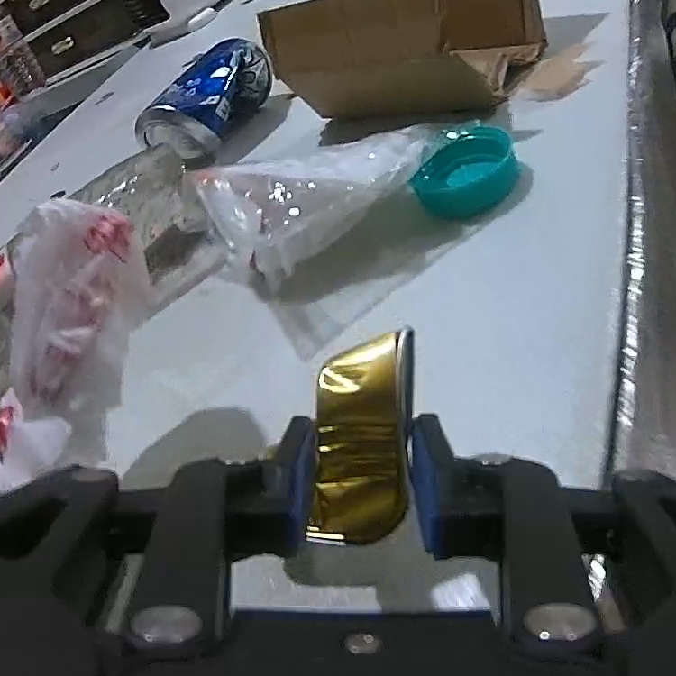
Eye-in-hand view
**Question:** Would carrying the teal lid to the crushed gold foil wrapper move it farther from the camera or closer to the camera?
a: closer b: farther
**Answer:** a

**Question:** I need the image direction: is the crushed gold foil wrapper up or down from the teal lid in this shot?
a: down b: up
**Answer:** a

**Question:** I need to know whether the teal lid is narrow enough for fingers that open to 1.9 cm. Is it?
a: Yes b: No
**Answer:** b

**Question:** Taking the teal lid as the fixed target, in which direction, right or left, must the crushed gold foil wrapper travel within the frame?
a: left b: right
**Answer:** b

